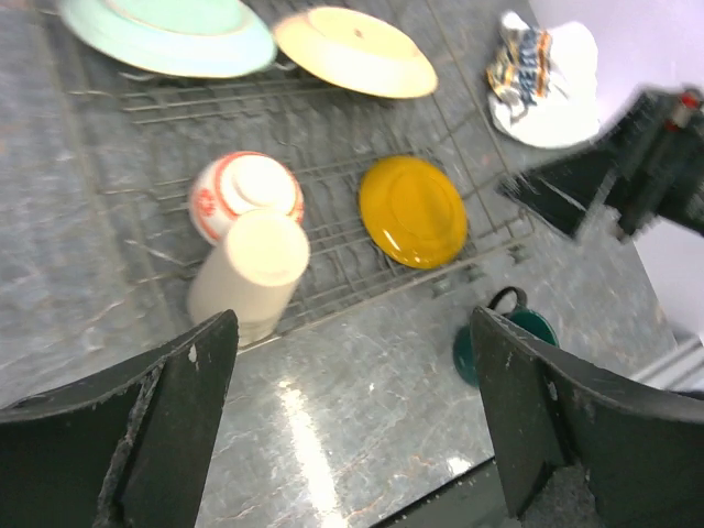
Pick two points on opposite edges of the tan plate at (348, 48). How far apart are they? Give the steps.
Real size ≈ 19.5 cm
Opposite edges: (277, 25), (437, 78)
Apparent size = √((437 - 277)² + (78 - 25)²) = 169 px
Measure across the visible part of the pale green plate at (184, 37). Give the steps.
Real size ≈ 18.1 cm
Opposite edges: (80, 39), (272, 39)
Apparent size = 272 - 80 = 192 px
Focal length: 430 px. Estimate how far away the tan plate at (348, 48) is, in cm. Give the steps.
Depth = focal length · real size / apparent size = 430 · 19.5 / 169 = 49.6 cm
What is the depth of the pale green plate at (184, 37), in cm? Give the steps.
Depth = focal length · real size / apparent size = 430 · 18.1 / 192 = 40.5 cm
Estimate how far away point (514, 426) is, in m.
0.108
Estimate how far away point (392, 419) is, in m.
0.464
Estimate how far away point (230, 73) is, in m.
0.411
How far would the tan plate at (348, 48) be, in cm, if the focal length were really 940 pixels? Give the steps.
Depth = focal length · real size / apparent size = 940 · 19.5 / 169 = 108.5 cm
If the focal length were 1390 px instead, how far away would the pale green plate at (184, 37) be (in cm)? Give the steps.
Depth = focal length · real size / apparent size = 1390 · 18.1 / 192 = 131.0 cm
